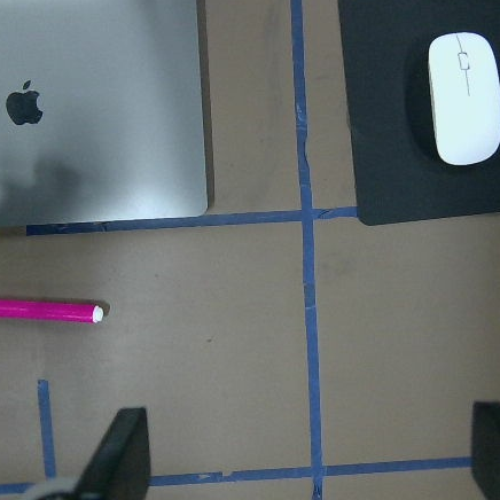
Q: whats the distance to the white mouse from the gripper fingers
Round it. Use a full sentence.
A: The separation between the fingertips and the white mouse measures 37 centimeters.
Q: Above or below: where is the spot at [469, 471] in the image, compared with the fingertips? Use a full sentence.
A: The spot at [469, 471] appears below the fingertips in the image.
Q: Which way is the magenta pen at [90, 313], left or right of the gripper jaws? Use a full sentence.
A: Relative to the end effector, the magenta pen falls on the left.
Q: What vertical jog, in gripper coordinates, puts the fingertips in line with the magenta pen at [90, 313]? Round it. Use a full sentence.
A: The TCP, moving up or down in the end effector's frame to center on the magenta pen at [90, 313], needs to go 5 centimeters down.
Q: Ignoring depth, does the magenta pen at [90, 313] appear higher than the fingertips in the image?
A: Yes.
